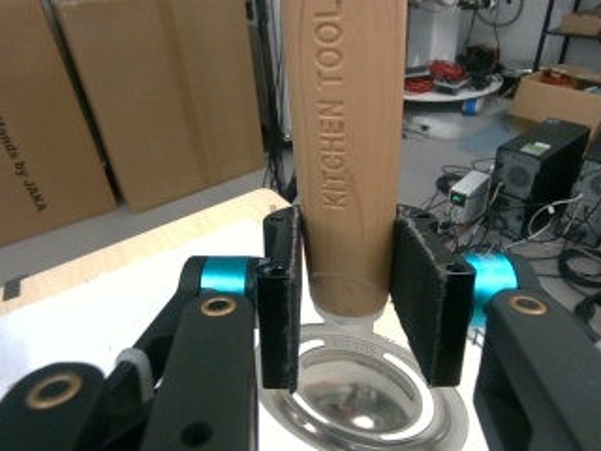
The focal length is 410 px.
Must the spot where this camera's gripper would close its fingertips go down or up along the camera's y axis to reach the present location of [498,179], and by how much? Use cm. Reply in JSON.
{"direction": "up", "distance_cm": 18.1}

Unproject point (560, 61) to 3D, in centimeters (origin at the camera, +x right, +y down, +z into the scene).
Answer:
(171.7, -108.5, 265.6)

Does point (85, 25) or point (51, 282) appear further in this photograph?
point (85, 25)

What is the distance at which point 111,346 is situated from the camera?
18.97 inches

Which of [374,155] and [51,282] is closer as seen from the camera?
[374,155]

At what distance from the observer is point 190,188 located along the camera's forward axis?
2.072 meters

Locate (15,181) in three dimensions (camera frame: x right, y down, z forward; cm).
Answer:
(-118.9, -18.4, 170.3)

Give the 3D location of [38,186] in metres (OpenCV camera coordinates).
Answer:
(-1.131, -0.166, 1.760)

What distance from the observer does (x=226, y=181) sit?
2.173m

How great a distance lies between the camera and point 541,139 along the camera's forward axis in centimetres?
148.7

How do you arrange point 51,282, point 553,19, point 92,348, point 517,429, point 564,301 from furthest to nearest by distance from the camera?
1. point 553,19
2. point 564,301
3. point 51,282
4. point 92,348
5. point 517,429

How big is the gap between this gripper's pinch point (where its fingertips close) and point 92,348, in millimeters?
468

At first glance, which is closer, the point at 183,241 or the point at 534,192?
the point at 183,241

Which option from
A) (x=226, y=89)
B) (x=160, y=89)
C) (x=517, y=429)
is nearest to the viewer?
(x=517, y=429)

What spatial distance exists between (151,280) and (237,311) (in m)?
0.550

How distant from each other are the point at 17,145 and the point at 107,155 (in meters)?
0.333

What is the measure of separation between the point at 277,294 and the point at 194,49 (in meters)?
1.930

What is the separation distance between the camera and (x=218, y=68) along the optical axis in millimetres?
1878

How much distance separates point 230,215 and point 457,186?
1.212 m

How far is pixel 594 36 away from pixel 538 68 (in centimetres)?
41.8

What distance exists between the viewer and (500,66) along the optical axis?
293.9 cm

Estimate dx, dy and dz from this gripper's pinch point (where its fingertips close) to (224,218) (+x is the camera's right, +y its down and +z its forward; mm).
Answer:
(-141, -18, 597)

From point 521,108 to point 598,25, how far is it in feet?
2.002

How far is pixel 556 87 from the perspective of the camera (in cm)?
210.7

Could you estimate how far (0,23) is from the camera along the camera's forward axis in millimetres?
1458

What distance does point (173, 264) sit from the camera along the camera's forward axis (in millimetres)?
600

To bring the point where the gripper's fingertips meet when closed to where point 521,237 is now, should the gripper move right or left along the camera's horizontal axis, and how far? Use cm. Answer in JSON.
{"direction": "right", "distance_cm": 83.2}
